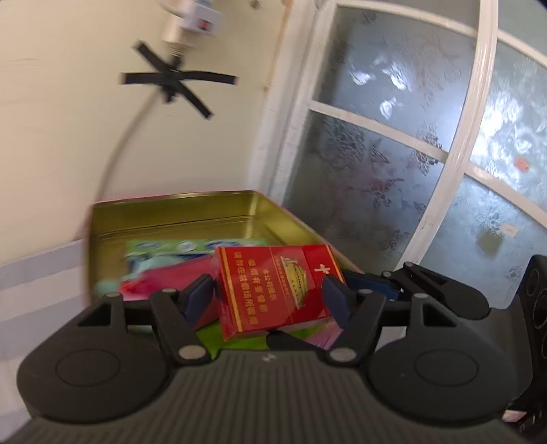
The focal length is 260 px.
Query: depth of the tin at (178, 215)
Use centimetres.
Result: 40.1
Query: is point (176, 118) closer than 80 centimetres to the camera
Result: Yes.
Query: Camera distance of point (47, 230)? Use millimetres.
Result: 280
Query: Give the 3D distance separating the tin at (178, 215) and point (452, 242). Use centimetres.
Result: 49.3
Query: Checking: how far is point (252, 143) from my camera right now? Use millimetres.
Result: 569
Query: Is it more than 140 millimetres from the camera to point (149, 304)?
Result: No.
